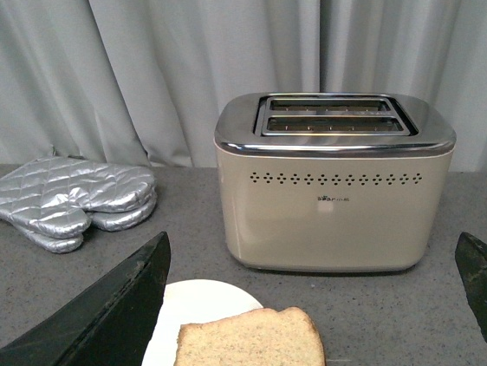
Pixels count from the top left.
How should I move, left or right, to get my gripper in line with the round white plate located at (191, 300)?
left
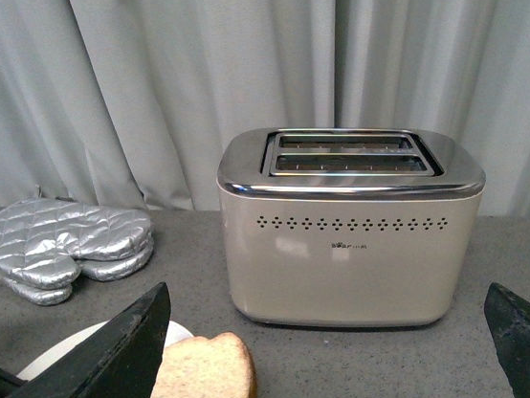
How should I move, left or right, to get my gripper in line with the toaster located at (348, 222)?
right
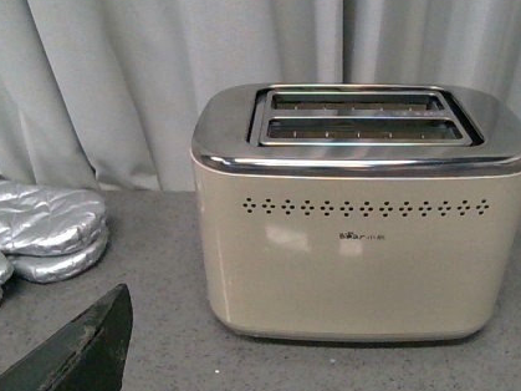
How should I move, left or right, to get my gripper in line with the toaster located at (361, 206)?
right
